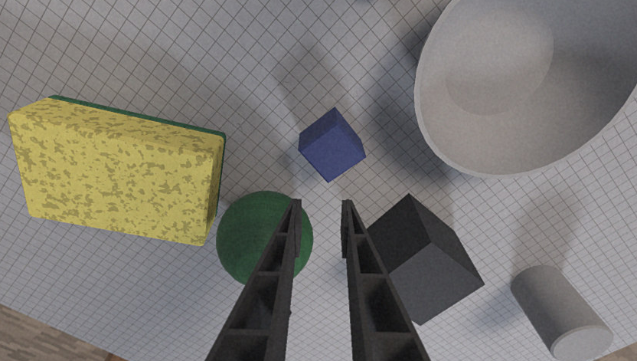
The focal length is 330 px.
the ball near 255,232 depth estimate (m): 0.199
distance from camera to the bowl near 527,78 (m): 0.207
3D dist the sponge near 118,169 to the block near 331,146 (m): 0.128
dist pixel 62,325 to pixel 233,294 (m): 0.178
